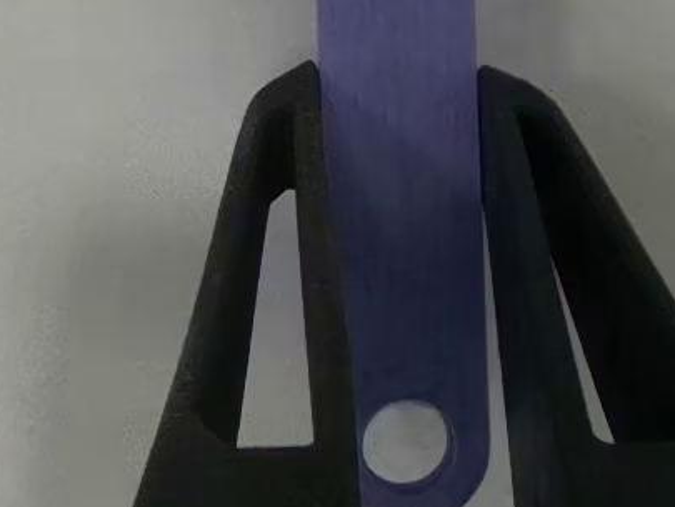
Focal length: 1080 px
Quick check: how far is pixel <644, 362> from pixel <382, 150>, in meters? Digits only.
0.038
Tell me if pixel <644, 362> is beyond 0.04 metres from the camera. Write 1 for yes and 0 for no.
1
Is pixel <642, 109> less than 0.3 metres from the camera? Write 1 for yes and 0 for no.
1
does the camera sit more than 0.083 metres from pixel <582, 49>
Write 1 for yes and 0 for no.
1
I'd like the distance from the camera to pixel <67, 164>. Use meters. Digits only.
0.139
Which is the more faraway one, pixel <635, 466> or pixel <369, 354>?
pixel <369, 354>
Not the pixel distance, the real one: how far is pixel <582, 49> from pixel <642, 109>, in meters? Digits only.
0.011
